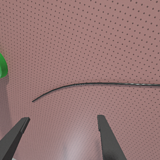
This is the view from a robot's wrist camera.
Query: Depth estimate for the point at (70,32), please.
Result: 19.2 cm
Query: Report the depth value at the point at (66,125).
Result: 31.1 cm
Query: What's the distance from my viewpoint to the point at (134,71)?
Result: 17.9 cm
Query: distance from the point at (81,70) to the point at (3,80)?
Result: 24.6 cm
